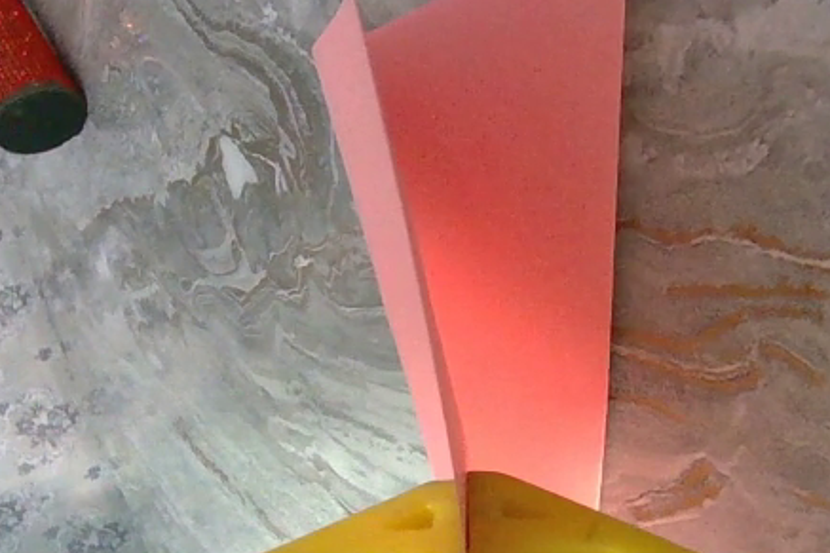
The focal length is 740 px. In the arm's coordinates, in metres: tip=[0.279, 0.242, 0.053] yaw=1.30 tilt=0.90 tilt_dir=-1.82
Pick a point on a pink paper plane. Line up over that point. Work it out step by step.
Pink paper plane: pixel (515, 213)
Where the gripper would land: (656, 393)
Offset right in the image ≈ -0.025 m
Offset up in the image ≈ 0.024 m
Image right, in the arm's axes = (cos(yaw), sin(yaw)) = (cos(1.30), sin(1.30)) = (0.267, 0.964)
Image up, in the arm's axes = (-sin(yaw), cos(yaw)) = (-0.964, 0.267)
Move = offset right × image right + offset up × image up = -0.025 × (0.267, 0.964) + 0.024 × (-0.964, 0.267) = (-0.030, -0.018) m
Goal = tip + move = (0.279, 0.242) + (-0.030, -0.018) = (0.249, 0.224) m
Length of the move = √((-0.030)² + (-0.018)²) = 0.035 m
Lined up before moving (within 0.02 m)? 0.035 ≥ 0.02, so no
